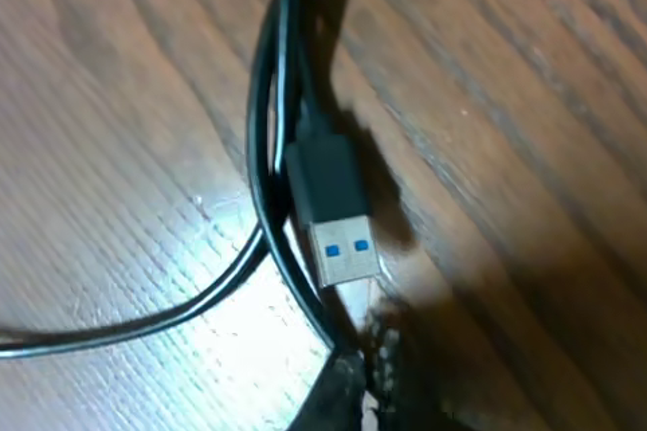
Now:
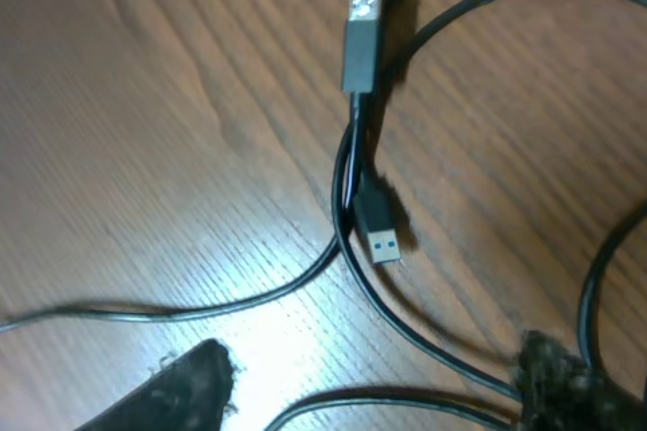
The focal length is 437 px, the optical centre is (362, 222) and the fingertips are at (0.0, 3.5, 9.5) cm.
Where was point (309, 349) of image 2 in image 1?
[232, 411]
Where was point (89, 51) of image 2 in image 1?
out of view
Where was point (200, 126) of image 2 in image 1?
[25, 21]
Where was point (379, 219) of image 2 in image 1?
[337, 195]
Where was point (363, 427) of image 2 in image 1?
out of view
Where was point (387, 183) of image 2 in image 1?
[356, 120]
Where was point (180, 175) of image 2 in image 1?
[4, 110]
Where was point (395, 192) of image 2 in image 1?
[371, 139]
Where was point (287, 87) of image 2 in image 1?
out of view
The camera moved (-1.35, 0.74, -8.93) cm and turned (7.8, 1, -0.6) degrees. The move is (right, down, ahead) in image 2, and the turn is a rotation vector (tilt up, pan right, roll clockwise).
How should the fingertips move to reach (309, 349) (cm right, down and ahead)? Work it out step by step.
Same point in image 1: (232, 411)
Lens distortion: small
Without the rotation = (232, 411) rotated by (-7.8, -1, 0.6) degrees = (211, 486)
Shift in y = 486 − 349 = 137 px
Pixels from centre = 486 − 222 = 264 px
Depth = (focal length × move down − pixels from centre × move ahead) ÷ shift = (437 × 0.74 − 264 × (-8.93)) ÷ 137 = (323.38 − (-2357.52)) ÷ 137 = 2680.9 ÷ 137 = 19.6 cm
Right of the camera = (x − centre x) × depth ÷ focal length = (309 − 362) × 19.6 ÷ 437 = -2.4 cm
Down from the camera = (y − centre y) × depth ÷ focal length = (349 − 222) × 19.6 ÷ 437 = 5.7 cm
Offset = (right, down, depth) − fingertips = (-2.4, 5.7, 19.6) − (0.0, 3.5, 9.5) = (-2.4, 2.2, 10.1) cm
Is that point where the fingertips would close? no
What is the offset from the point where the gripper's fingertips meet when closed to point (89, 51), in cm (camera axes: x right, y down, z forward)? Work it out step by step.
Same point in image 1: out of view, so can't triangulate
Depth by eye ≈ 22.5 cm
Right of the camera ≈ -14.2 cm
Down from the camera ≈ -8.9 cm
Offset = (right, down, depth) − fingertips = (-14.2, -8.9, 22.5) − (0.0, 3.5, 9.5) = (-14.2, -12.4, 13.0) cm
Is that point where the fingertips would close? no
